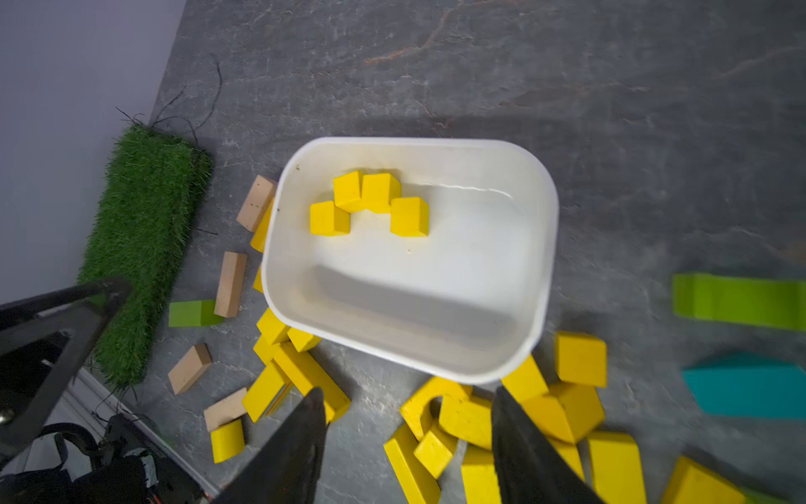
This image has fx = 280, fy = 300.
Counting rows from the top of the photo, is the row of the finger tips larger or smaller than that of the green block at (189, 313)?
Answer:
Larger
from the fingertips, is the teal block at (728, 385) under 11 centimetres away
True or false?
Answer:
False
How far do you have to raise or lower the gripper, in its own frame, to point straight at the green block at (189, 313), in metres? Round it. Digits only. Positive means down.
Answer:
0.14
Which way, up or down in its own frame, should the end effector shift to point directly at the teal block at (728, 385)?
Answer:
down
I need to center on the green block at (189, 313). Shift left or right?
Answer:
left
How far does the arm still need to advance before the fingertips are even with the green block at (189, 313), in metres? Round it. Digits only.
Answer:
0.21
